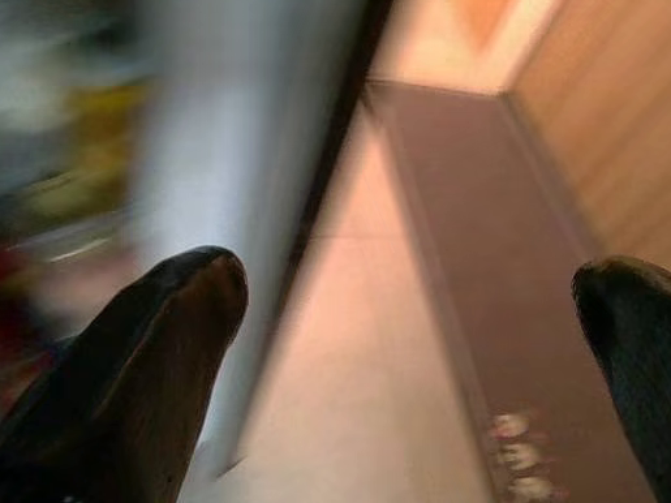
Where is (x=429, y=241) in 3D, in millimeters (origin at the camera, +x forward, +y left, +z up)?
(1046, -187, 20)

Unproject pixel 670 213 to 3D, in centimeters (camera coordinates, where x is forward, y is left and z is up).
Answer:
(101.2, -66.6, 7.6)

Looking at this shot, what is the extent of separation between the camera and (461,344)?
94.5cm

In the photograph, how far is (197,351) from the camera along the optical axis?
85 mm

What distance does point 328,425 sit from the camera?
0.85 m

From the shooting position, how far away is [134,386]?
64mm

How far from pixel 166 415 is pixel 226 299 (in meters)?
0.03

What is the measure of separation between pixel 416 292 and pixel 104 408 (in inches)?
36.84

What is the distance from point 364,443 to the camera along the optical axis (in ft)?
2.81

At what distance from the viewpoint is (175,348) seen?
76 millimetres

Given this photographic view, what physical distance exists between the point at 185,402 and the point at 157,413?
1.0 cm

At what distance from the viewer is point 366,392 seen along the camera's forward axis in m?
0.88

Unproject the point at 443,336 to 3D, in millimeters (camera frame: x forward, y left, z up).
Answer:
(945, -194, -152)

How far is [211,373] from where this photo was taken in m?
0.10

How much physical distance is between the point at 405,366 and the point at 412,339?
52mm

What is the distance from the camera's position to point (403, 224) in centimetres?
105.4

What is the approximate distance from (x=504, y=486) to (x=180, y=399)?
3.002 feet

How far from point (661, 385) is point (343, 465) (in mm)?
835
